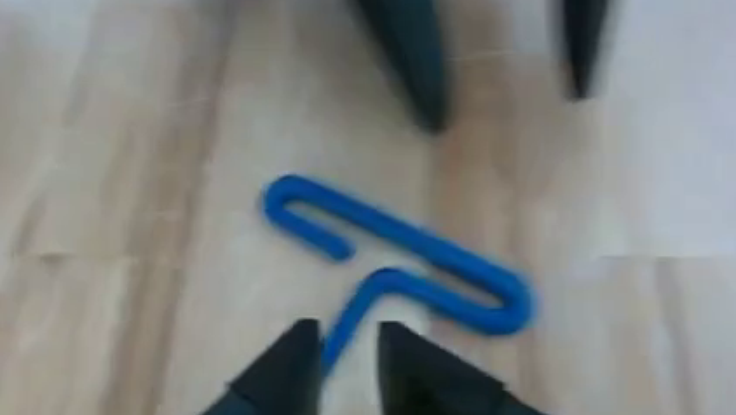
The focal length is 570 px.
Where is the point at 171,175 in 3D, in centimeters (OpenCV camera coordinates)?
(-6.3, -1.0, 17.5)

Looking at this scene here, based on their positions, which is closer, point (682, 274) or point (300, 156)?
point (682, 274)

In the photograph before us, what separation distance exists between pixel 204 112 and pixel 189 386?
90 millimetres

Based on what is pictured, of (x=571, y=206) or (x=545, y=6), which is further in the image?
(x=545, y=6)

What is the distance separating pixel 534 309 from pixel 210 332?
3.36 inches

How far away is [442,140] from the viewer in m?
0.170

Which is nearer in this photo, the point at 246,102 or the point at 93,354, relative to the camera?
the point at 93,354

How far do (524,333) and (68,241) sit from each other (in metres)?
0.137

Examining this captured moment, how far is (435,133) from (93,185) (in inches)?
4.34

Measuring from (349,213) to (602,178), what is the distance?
0.222ft

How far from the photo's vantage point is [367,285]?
150 millimetres

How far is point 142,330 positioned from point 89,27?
127mm

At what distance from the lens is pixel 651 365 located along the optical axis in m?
0.136

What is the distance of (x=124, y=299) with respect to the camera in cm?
15.7

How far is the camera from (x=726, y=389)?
132mm

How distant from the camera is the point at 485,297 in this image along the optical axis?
14.8cm

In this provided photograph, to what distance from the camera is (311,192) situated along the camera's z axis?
164mm

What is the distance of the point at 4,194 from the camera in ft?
0.590

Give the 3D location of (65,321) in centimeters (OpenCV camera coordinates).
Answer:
(-9.0, 3.4, 15.6)

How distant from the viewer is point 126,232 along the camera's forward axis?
168 mm

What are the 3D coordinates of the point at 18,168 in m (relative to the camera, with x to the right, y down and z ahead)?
(-0.122, -0.014, 0.184)
